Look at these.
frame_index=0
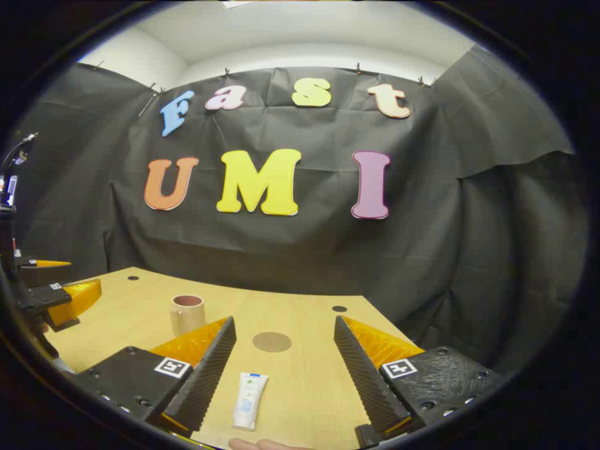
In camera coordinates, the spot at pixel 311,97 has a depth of 0.85 m.
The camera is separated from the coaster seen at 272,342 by 0.39 m.
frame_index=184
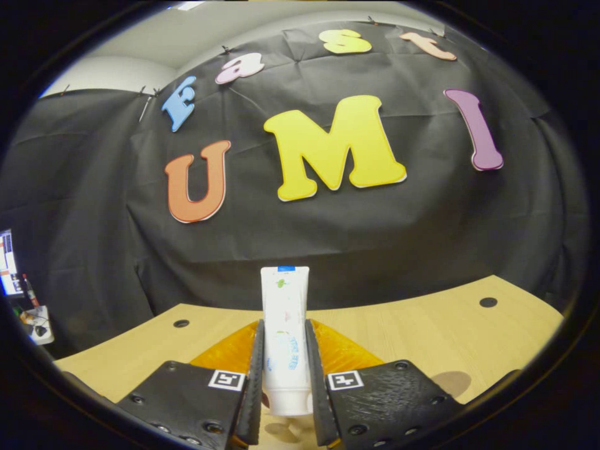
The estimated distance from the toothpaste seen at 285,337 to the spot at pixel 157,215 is 0.85 m.
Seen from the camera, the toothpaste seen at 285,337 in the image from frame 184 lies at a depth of 0.10 m.
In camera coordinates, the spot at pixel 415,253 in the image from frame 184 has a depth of 0.47 m.
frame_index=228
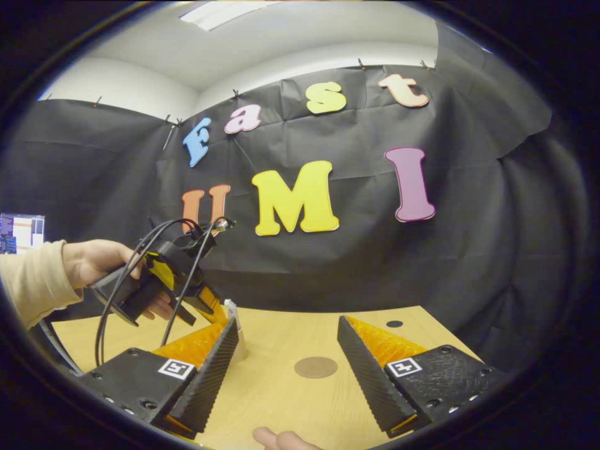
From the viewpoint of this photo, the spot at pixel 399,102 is 0.67 m away.
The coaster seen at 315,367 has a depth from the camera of 0.34 m.
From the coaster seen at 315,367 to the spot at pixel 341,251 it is 0.47 m.
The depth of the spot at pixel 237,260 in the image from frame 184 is 0.60 m.
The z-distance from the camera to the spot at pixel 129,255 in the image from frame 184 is 0.73 m.
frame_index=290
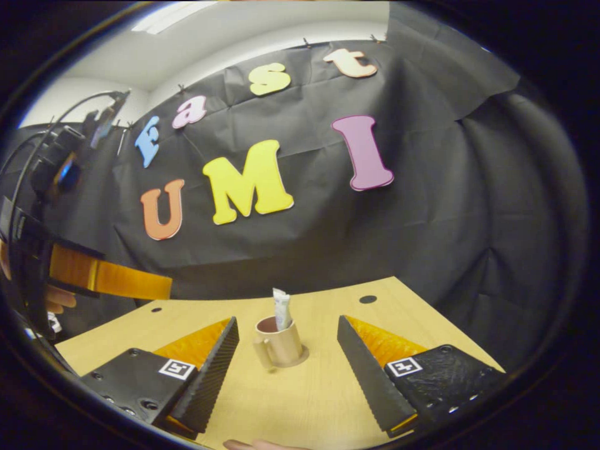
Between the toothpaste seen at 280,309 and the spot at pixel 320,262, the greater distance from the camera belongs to the spot at pixel 320,262.
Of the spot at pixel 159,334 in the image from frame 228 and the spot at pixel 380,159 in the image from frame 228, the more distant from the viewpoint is the spot at pixel 380,159 in the image from frame 228.
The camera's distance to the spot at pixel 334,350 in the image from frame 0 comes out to 0.37 m.
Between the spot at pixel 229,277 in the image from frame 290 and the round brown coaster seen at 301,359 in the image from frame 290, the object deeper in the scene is the spot at pixel 229,277 in the image from frame 290.
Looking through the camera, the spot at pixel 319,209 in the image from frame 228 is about 0.78 m away.
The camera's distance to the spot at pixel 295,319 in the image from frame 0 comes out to 0.53 m.
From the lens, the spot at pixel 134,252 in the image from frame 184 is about 0.76 m away.
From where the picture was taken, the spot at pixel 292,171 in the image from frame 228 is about 0.84 m away.
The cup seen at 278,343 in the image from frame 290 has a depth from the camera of 0.28 m.
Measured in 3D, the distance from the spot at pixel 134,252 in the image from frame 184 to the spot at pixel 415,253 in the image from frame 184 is 1.20 m.
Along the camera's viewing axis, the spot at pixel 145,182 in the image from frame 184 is 0.73 m out.
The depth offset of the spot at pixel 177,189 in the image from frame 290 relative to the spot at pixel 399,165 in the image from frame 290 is 0.24 m.
